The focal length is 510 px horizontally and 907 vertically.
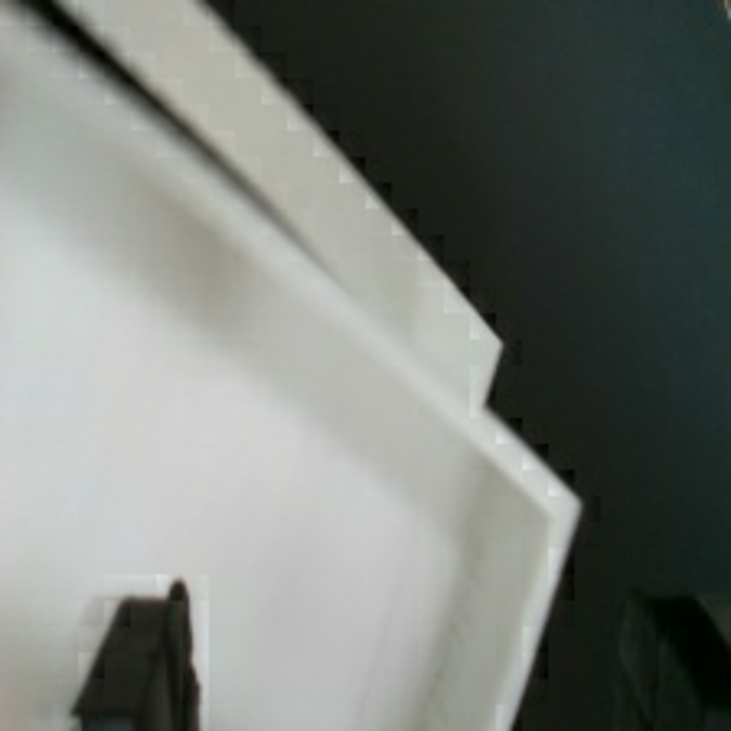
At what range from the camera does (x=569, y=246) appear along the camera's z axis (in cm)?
24.2

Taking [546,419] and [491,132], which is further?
[546,419]

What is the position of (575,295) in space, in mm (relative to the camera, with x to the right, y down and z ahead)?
(98, -17, 246)

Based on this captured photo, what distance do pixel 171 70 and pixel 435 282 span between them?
97mm

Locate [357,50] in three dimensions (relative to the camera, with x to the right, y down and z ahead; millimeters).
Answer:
(-5, -69, 204)

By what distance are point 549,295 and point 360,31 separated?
0.111 m

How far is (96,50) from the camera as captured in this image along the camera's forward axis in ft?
0.581

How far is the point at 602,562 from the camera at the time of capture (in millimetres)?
266

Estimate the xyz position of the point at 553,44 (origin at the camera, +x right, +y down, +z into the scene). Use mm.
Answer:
(81, -79, 229)

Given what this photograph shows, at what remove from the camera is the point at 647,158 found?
9.85 inches

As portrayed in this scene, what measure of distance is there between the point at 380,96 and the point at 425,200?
0.031 meters

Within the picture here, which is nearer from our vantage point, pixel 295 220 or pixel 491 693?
pixel 491 693

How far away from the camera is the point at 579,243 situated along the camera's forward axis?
0.243 meters

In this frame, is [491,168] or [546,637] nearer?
[491,168]

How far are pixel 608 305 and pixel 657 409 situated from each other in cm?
4.6

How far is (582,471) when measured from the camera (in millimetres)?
257

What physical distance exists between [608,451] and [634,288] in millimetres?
47

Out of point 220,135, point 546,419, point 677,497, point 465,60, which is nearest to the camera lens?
point 220,135

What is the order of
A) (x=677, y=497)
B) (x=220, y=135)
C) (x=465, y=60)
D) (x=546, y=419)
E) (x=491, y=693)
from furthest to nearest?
(x=677, y=497) → (x=546, y=419) → (x=465, y=60) → (x=220, y=135) → (x=491, y=693)

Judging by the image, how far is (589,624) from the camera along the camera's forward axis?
0.268 meters

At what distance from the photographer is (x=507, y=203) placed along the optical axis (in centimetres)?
23.0

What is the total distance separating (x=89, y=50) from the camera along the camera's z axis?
0.579 feet

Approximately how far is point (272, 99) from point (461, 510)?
0.313ft
